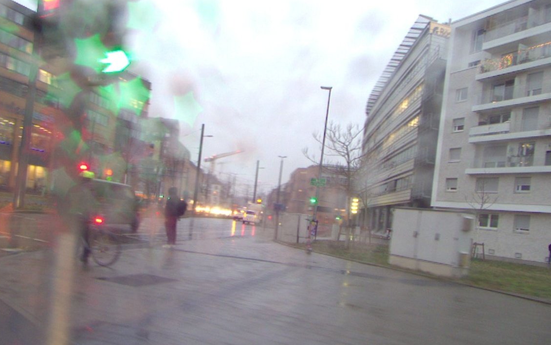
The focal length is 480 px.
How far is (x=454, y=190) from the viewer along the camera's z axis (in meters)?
47.5

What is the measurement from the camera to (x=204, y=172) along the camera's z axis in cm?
5476

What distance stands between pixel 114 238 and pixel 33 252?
244cm

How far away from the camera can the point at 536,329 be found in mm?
7924

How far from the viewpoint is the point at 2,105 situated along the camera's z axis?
66029 mm

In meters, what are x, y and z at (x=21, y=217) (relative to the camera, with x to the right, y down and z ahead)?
(-10.56, 1.76, 18.97)

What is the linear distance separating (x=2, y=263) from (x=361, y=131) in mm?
16687

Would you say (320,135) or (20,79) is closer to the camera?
(320,135)

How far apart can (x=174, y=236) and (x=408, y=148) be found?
47741mm

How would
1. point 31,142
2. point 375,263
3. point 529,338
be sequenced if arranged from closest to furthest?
1. point 529,338
2. point 375,263
3. point 31,142

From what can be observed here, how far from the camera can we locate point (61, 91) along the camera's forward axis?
76981mm

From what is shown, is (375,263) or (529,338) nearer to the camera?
(529,338)

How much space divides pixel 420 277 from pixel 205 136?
41.0 metres

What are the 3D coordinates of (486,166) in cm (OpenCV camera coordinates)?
(1817, -35, 4382)

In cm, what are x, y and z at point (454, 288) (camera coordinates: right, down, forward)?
(435, 275, 1207)

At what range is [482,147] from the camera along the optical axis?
151 ft

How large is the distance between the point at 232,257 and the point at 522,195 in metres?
34.9

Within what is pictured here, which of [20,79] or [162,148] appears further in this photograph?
[20,79]

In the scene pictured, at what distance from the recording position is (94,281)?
7.38 m

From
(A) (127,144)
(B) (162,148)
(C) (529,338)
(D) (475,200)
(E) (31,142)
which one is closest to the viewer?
(C) (529,338)

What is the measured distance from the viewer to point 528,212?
4112 centimetres

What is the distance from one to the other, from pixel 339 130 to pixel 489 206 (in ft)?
89.8

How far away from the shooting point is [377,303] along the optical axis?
8529mm
